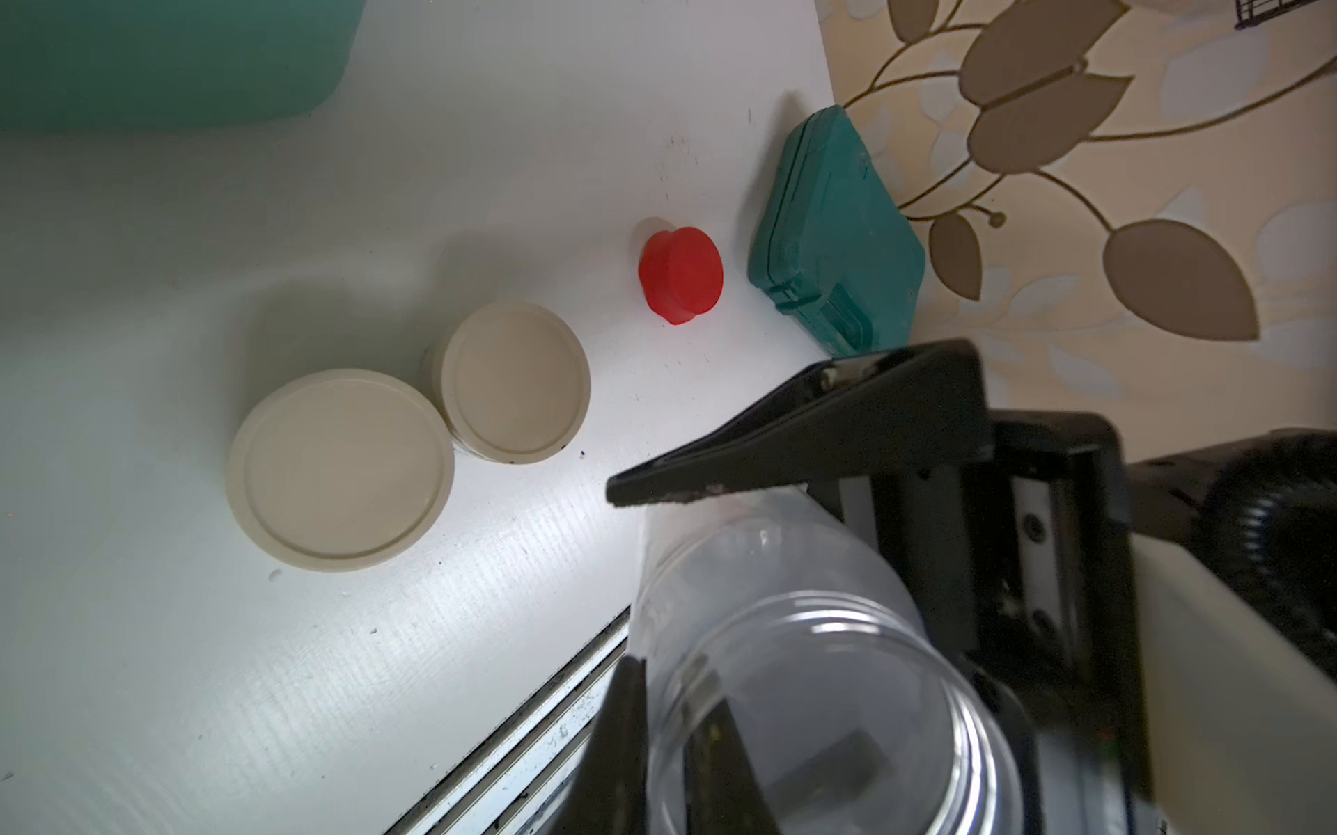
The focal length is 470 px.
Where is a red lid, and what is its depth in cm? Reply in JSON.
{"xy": [679, 259], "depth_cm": 36.2}
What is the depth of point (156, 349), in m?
0.206
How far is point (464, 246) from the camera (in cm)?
29.0
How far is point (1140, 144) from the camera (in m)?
0.453
